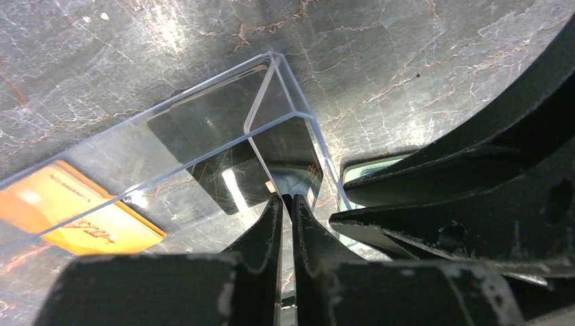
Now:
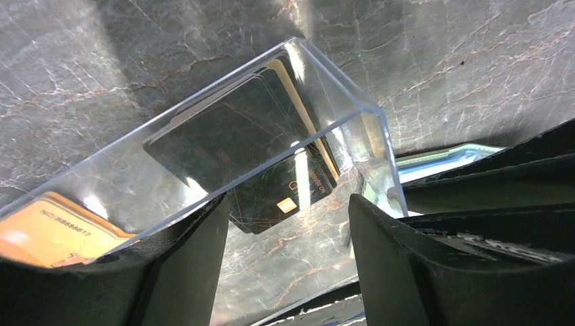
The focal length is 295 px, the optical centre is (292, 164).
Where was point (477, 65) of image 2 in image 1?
[435, 76]
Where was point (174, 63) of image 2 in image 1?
[158, 93]
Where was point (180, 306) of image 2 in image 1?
on the gripper
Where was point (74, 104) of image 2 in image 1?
[89, 126]
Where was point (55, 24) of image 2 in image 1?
[70, 73]
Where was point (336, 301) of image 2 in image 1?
hidden
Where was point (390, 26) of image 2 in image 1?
[337, 50]
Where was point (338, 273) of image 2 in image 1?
hidden
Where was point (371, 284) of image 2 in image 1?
on the gripper
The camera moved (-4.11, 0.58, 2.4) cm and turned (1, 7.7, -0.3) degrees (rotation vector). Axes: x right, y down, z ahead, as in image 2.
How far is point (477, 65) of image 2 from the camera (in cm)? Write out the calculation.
Same point in image 1: (435, 76)
Lens distortion: small
Corrected for the turn = (435, 76) rotated by (-1, -7.7, 0.3) degrees = (389, 87)
Parallax in x = 389 - 477 = -88 px
Pixels from centre = 389 - 292 = 97 px
Depth = (focal length · move right - pixels from centre · move ahead) / parallax = (295 · (-4.11) - 97 · 2.4) / (-88) = (-1212.45 - 232.8) / (-88) = -1445.25 / (-88) = 16.4 cm
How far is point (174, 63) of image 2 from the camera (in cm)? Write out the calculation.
Same point in image 1: (158, 93)
Lens distortion: small
Corrected for the turn = (158, 93) rotated by (-1, -7.7, 0.3) degrees = (108, 92)
Parallax in x = 108 - 174 = -66 px
Pixels from centre = 108 - 292 = -184 px
Depth = (focal length · move right - pixels from centre · move ahead) / parallax = (295 · (-4.11) - (-184) · 2.4) / (-66) = (-1212.45 - (-441.6)) / (-66) = -770.85 / (-66) = 11.7 cm
